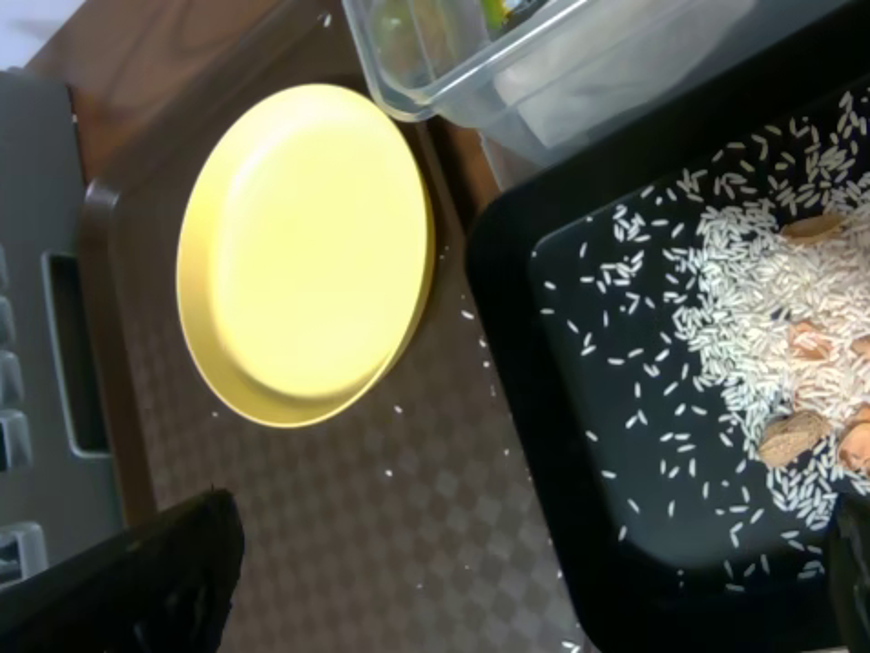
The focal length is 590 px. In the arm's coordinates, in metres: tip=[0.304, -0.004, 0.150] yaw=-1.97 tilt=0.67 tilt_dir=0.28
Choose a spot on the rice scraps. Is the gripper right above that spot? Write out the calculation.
Rice scraps: pixel (859, 312)
Going straight down, the gripper lands at: (703, 442)
Offset right in the picture ≈ 0.055 m
Offset up in the picture ≈ 0.049 m
Picture right, in the arm's axes = (cos(yaw), sin(yaw)) = (cos(-1.97), sin(-1.97)) = (-0.389, -0.921)
Picture up, in the arm's axes = (-sin(yaw), cos(yaw)) = (0.921, -0.389)
Move = offset right * picture right + offset up * picture up = 0.055 * (-0.389, -0.921) + 0.049 * (0.921, -0.389) = (0.024, -0.070) m
New position = tip + move = (0.304, -0.004) + (0.024, -0.070) = (0.328, -0.074) m
Distance to move = sqrt(0.024^2 + (-0.070)^2) = 0.074 m
Lined up (within 0.02 m)? 0.074 >= 0.02, so no
